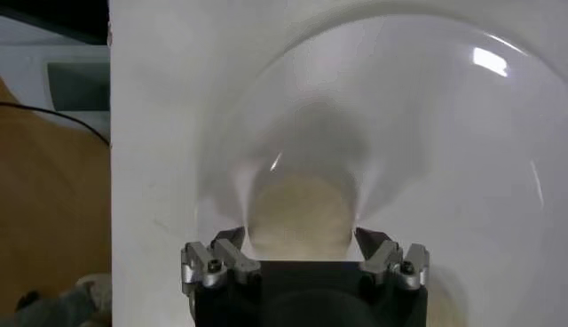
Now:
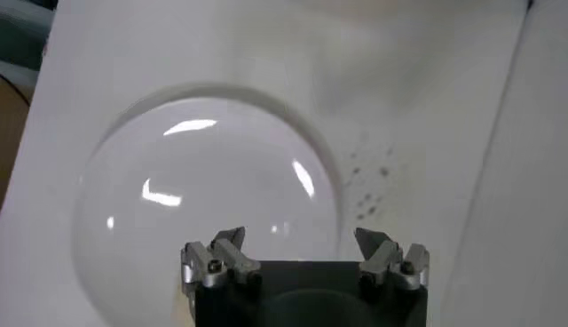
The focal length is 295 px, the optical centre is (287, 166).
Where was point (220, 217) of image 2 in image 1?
[399, 206]
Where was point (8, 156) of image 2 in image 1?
[105, 202]
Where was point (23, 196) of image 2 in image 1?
[133, 237]
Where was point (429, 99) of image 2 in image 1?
out of view
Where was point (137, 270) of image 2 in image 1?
hidden
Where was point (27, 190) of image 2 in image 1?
[136, 227]
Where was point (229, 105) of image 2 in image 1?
[381, 26]
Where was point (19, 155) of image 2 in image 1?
[115, 184]
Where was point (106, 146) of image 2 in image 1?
[220, 139]
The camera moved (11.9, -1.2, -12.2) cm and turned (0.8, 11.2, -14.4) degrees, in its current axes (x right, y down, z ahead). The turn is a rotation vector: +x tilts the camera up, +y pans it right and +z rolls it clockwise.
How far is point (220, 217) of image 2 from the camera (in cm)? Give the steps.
Same point in image 1: (399, 206)
Lens distortion: small
Corrected for the turn = (399, 206) rotated by (-0.8, -11.2, 14.4) degrees = (325, 227)
Parallax in x = 325 - 220 = 105 px
Pixels from centre = 325 - 287 = 38 px
Depth = (focal length × move right - pixels from centre × move ahead) / parallax = (295 × 11.9 - 38 × (-12.2)) / 105 = (3510.5 - (-463.6)) / 105 = 3974.1 / 105 = 37.8 cm
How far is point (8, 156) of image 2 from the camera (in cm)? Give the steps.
Same point in image 1: (105, 202)
Lens distortion: small
Corrected for the turn = (105, 202) rotated by (-0.8, -11.2, 14.4) degrees = (9, 150)
Parallax in y = 150 - 156 = -6 px, too small to triangulate
Depth ≈ 93.4 cm
